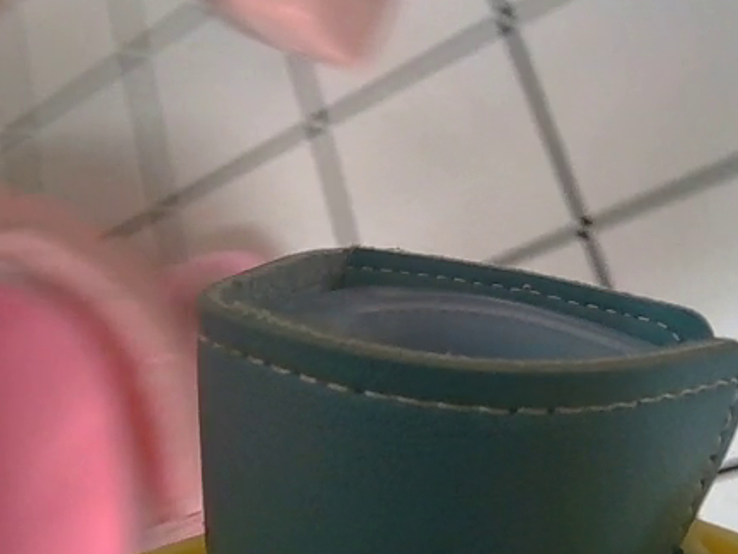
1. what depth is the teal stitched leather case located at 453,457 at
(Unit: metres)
0.053 m
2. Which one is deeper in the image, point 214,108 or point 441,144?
point 214,108
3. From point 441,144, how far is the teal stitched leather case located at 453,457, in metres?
0.252 m
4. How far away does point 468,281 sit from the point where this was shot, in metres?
0.098 m
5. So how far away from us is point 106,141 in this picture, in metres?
0.399 m
